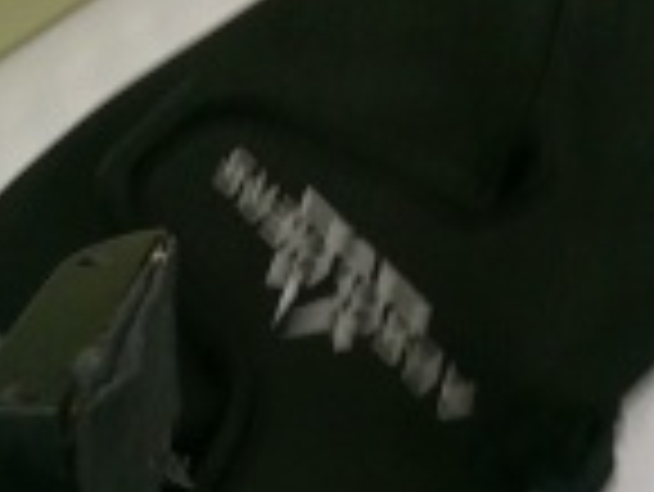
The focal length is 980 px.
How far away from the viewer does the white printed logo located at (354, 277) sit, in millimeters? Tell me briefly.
The z-distance from the camera to the white printed logo located at (354, 277) is 142 mm.
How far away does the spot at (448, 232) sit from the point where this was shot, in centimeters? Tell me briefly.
The range from the camera to the spot at (448, 232) is 14.6 cm.
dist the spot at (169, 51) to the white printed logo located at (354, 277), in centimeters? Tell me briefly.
The spot at (169, 51) and the white printed logo located at (354, 277) are 7.2 cm apart.
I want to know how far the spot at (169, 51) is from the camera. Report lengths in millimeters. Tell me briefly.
The distance from the camera to the spot at (169, 51) is 189 mm.
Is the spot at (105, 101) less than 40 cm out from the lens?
yes
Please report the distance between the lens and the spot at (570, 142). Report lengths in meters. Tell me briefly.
From the lens, the spot at (570, 142) is about 0.152 m away.
